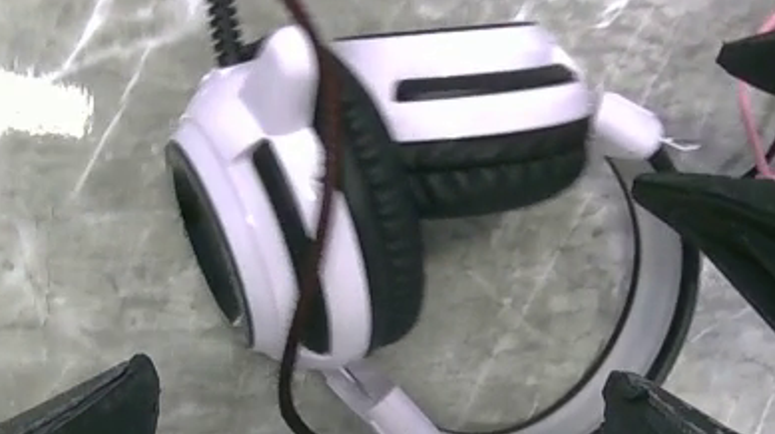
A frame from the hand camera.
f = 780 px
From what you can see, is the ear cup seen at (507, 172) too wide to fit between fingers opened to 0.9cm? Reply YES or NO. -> YES
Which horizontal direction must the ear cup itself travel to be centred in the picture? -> left
